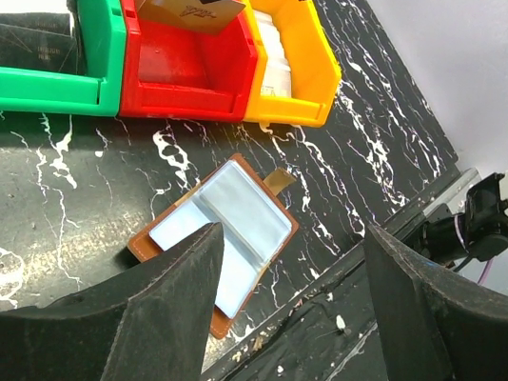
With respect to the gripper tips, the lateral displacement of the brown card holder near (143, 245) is 11.4 centimetres to the left.
